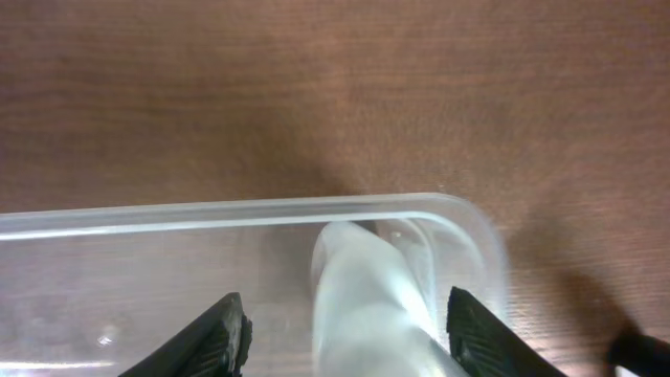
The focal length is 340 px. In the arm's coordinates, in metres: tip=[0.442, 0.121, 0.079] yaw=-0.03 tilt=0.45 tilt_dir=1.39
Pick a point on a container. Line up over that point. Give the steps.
Container: pixel (115, 272)
Going straight down, the gripper lands at: (320, 255)
Error right in the picture ≈ -0.108 m
Error up in the picture ≈ -0.009 m
Picture right, in the arm's axes = (cos(yaw), sin(yaw)) = (cos(-0.03), sin(-0.03)) = (1.000, -0.030)
Picture up, in the arm's axes = (-sin(yaw), cos(yaw)) = (0.030, 1.000)
Move = error right · picture right + error up · picture up = -0.108 · (1.000, -0.030) + (-0.009) · (0.030, 1.000) = (-0.108, -0.006) m
Goal = tip + move = (0.442, 0.121) + (-0.108, -0.006) = (0.334, 0.115) m
Length of the move = √((-0.108)² + (-0.006)²) = 0.108 m
Lined up to begin with (within 0.02 m)? 0.108 ≥ 0.02, so no
